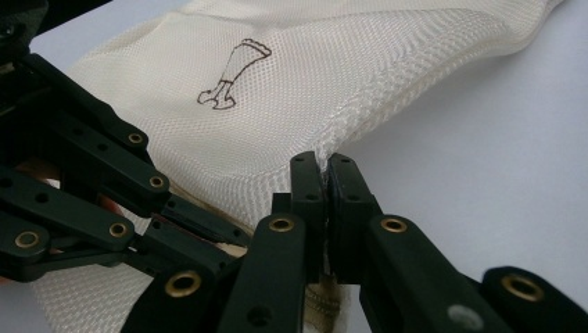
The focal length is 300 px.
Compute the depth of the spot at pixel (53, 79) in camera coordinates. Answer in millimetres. ~118mm
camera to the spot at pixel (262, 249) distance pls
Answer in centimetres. ~6.4cm
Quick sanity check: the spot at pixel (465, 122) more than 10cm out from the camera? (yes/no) yes
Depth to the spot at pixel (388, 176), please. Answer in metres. ~0.178m
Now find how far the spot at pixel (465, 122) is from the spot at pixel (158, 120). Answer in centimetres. ~22.3cm
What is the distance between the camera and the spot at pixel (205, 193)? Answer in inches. ~6.6in
